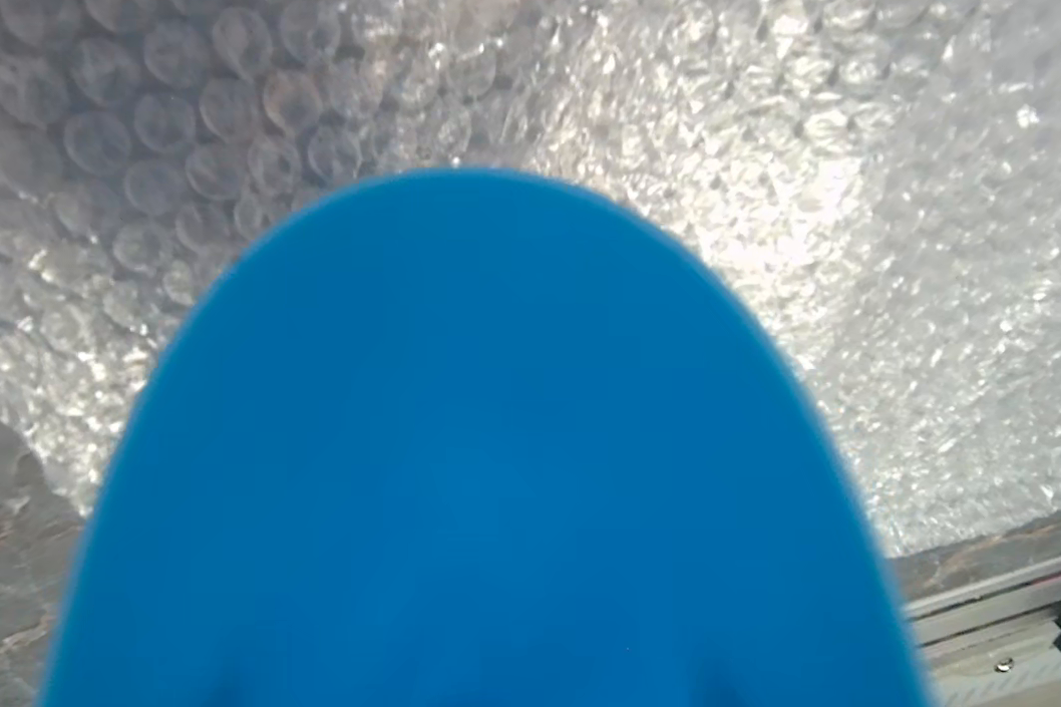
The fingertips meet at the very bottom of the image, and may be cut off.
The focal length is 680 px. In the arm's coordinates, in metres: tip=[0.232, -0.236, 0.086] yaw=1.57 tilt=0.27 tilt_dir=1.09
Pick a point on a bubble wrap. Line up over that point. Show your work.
Bubble wrap: at (952, 12)
Where the gripper would land: (380, 373)
Gap right in the image ≈ 0.116 m
Gap up in the image ≈ 0.068 m
Image right, in the arm's axes = (cos(yaw), sin(yaw)) = (cos(1.57), sin(1.57)) = (0.001, 1.000)
Image up, in the arm's axes = (-sin(yaw), cos(yaw)) = (-1.000, 0.001)
Move = gap right × image right + gap up × image up = 0.116 × (0.001, 1.000) + 0.068 × (-1.000, 0.001) = (-0.068, 0.116) m
Goal = tip + move = (0.232, -0.236) + (-0.068, 0.116) = (0.164, -0.120) m
Distance to move = √((-0.068)² + 0.116²) = 0.134 m
Lined up before moving (within 0.02 m)? 0.134 ≥ 0.02, so no
